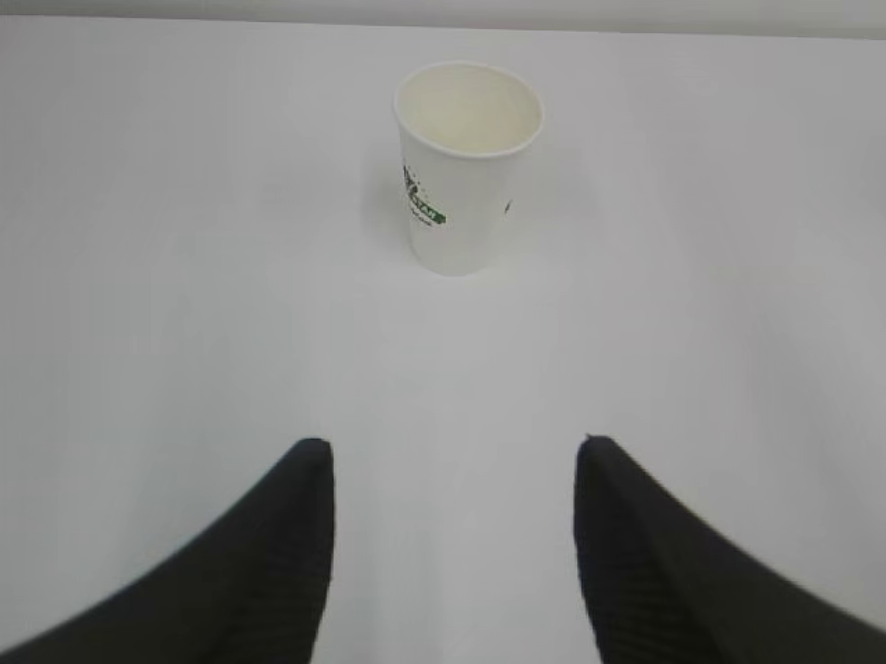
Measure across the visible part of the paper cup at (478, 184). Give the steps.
True size ≈ 12.9 cm
Opposite edges: (463, 63), (488, 263)
Size in the image = √((488 − 463)² + (263 − 63)²) = 202 px
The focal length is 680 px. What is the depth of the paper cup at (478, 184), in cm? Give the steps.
Depth = focal length × true size / size in the image = 680 × 12.9 / 202 = 43.4 cm
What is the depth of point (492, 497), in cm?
36.4
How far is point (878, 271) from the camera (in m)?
0.491
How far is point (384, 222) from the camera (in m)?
0.486
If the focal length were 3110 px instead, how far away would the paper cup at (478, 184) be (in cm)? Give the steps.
Depth = focal length × true size / size in the image = 3110 × 12.9 / 202 = 198.6 cm
